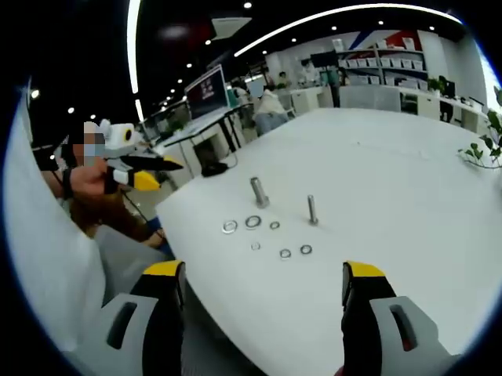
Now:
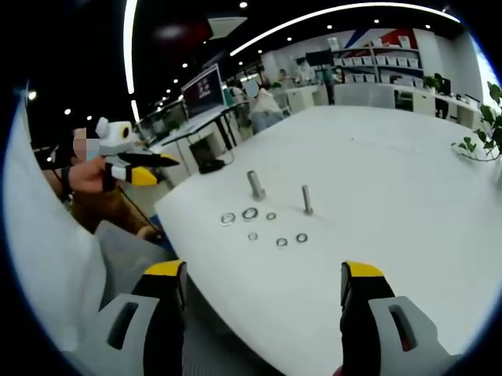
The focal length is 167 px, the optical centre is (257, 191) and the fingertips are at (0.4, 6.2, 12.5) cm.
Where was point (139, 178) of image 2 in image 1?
[141, 182]
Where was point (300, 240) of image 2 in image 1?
[304, 252]
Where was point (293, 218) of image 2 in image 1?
[297, 228]
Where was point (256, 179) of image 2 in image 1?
[259, 186]
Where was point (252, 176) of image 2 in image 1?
[255, 183]
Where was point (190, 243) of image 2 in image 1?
[191, 245]
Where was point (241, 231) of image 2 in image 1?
[244, 240]
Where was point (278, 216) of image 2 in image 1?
[282, 225]
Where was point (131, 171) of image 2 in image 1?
[133, 176]
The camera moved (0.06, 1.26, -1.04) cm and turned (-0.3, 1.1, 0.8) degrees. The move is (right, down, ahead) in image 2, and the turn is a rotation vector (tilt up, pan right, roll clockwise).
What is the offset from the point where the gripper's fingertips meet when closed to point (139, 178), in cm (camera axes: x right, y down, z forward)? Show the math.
In image 1: (141, 182)
Lens distortion: too large to triangulate
Depth by eye: about 22.3 cm
Right of the camera: about -19.3 cm
Down from the camera: about -2.2 cm
From the fingertips = (right, down, depth) - fingertips = (-19.3, -2.2, 22.3) - (0.4, 6.2, 12.5) = (-19.7, -8.4, 9.8) cm
Would the fingertips close on that exact spot? no
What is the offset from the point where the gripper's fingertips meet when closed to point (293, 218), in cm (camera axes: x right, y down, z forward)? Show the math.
In image 1: (297, 228)
Lens distortion: small
With the camera's turn undone = (297, 228) rotated by (0.3, -1.1, -0.8) degrees = (294, 226)
Parallax in y = 226 - 218 = 8 px, too small to triangulate
Depth by eye: about 30.0 cm
Right of the camera: about 6.7 cm
Down from the camera: about 5.1 cm
From the fingertips = (right, down, depth) - fingertips = (6.7, 5.1, 30.0) - (0.4, 6.2, 12.5) = (6.3, -1.1, 17.5) cm
Would the fingertips close on that exact spot? no
